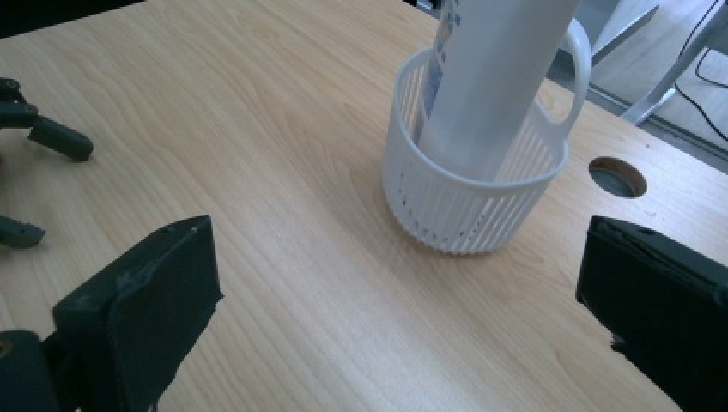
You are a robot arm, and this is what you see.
Question: Work out how far the basket is from the camera's viewpoint. Measure in centimetres. Roughly is fine. Write numbers in words.
Answer: twenty-one centimetres

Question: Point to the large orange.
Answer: large orange not found

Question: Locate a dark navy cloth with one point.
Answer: dark navy cloth not found

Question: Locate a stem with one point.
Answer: not in view

